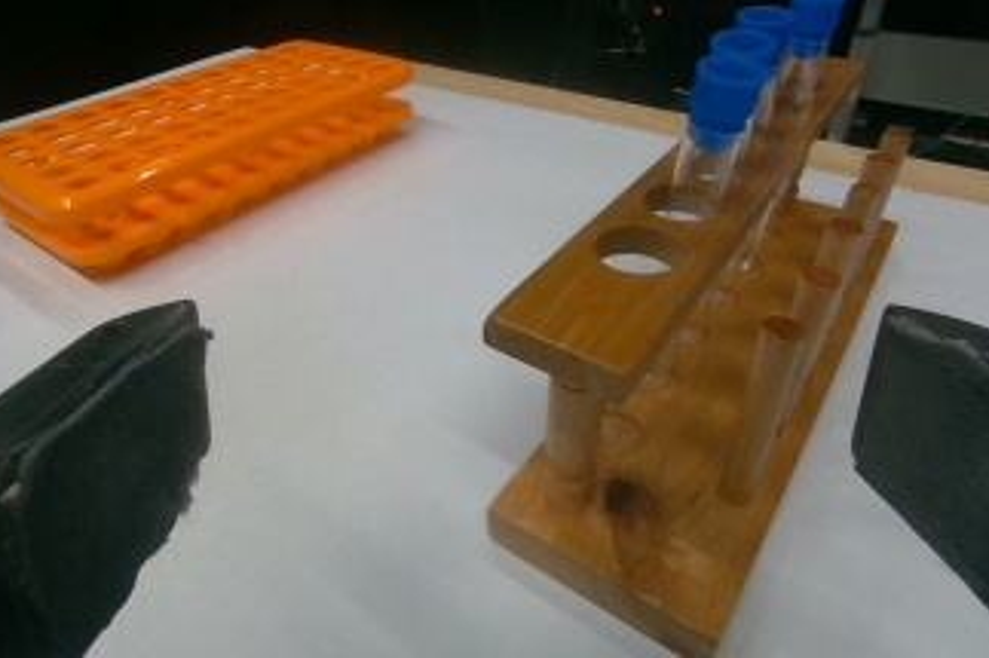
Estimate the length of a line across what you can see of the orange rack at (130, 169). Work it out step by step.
Actual size ≈ 23.3 cm
Opposite edges: (3, 219), (396, 88)
Apparent size = √((396 - 3)² + (219 - 88)²) = 414 px
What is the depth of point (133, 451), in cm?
7.1
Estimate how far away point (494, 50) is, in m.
1.65
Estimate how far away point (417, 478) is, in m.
0.22
